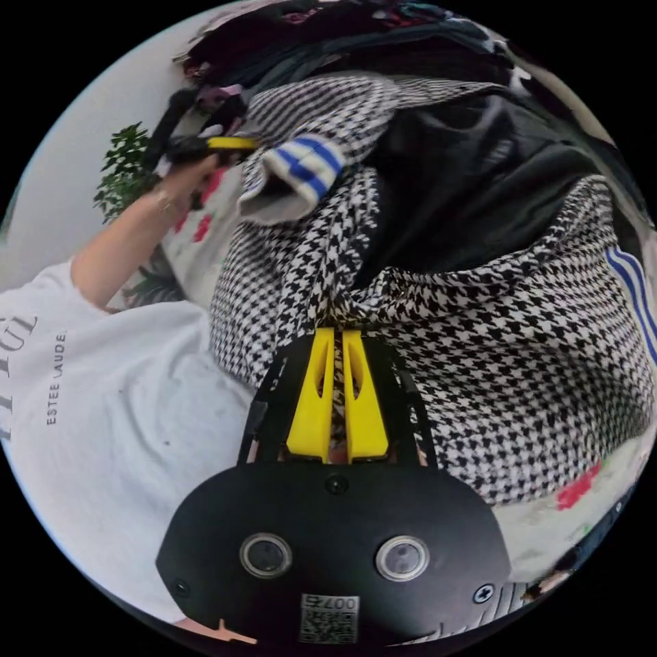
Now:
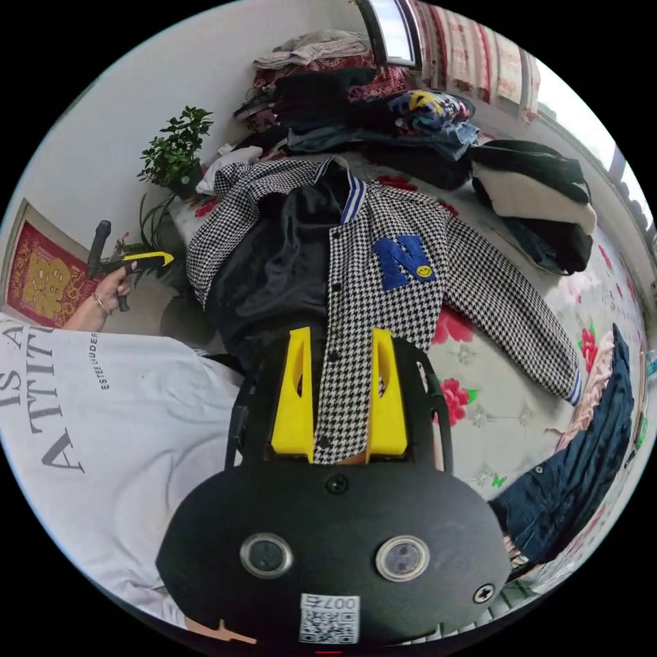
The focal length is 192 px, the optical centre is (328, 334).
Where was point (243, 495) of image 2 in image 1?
on the gripper
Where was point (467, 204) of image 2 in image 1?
out of view
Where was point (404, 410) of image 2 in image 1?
on the gripper
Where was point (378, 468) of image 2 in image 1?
on the gripper
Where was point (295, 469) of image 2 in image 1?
on the gripper
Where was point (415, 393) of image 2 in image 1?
on the gripper
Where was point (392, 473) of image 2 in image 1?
on the gripper
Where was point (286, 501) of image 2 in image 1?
on the gripper
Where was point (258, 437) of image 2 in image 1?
on the gripper
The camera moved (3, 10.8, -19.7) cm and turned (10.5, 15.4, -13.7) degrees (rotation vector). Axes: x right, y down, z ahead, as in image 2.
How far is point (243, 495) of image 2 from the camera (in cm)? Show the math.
Same point in image 1: it moves with the camera, so can't triangulate
Depth by eye ≈ 4.0 cm
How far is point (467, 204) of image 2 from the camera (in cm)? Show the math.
Same point in image 1: out of view, so can't triangulate
Depth by eye ≈ 35.1 cm
